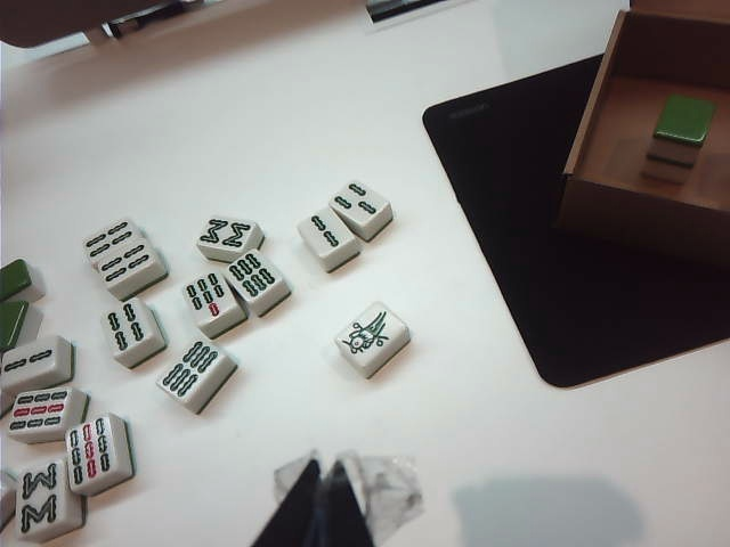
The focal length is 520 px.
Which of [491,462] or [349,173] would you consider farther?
[349,173]

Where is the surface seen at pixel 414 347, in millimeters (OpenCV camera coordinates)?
(28, 51, 365)

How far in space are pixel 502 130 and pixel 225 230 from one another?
10.01 inches

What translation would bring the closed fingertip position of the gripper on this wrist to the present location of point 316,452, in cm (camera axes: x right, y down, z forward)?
(-2.9, 7.8, 24.2)

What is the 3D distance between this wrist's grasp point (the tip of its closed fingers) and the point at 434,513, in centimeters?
24.0

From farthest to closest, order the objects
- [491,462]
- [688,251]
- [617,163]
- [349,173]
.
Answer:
[349,173] > [617,163] > [688,251] > [491,462]

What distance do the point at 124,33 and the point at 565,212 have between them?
0.588 meters

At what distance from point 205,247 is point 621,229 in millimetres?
314

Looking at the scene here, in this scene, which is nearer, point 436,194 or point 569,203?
point 569,203

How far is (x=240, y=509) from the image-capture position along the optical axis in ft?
1.071

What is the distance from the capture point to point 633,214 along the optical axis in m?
0.346

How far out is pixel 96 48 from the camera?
2.123 feet

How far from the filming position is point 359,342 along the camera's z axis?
35.0cm

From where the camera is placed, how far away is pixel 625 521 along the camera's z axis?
28.9 centimetres

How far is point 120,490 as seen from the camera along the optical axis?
345 mm

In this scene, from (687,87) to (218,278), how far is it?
0.423m

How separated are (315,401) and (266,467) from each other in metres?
0.052

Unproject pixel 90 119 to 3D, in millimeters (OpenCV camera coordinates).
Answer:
(-312, -171, 572)

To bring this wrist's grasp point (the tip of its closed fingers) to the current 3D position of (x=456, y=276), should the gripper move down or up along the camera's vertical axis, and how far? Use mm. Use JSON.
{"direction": "up", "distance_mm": 37}

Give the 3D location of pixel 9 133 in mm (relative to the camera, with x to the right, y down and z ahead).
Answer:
(-410, -159, 582)

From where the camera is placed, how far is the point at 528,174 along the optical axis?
1.402 ft

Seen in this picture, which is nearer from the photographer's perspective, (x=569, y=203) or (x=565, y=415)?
(x=565, y=415)

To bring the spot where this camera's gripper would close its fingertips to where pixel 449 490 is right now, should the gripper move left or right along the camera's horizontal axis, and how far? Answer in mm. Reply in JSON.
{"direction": "right", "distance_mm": 54}

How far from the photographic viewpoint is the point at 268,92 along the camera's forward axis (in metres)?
0.545

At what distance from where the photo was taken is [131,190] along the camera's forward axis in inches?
19.65

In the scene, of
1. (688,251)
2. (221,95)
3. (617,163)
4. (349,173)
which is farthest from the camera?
(221,95)

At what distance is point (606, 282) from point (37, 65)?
2.315 ft
